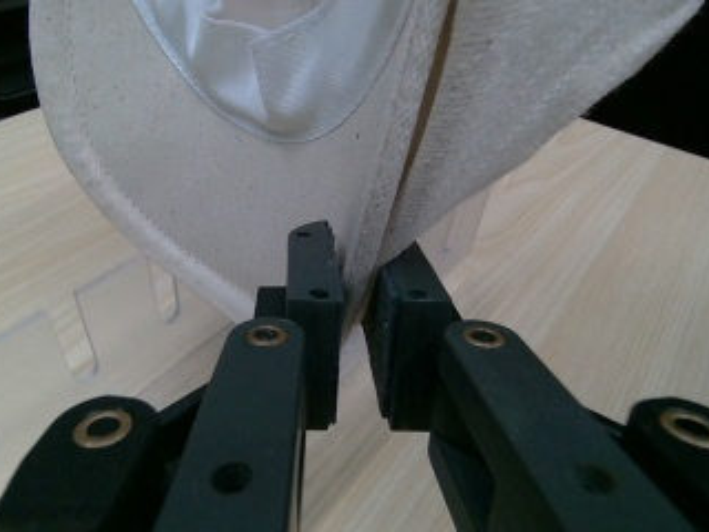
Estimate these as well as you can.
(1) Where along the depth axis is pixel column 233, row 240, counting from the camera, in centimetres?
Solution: 15.1 centimetres
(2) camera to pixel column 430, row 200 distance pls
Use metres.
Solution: 0.094 metres
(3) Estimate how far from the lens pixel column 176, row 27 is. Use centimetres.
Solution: 15.0 centimetres
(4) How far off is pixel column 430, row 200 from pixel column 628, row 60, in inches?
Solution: 1.6 inches
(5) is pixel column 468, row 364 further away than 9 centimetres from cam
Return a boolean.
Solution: false
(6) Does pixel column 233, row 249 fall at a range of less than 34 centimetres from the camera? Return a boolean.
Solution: true
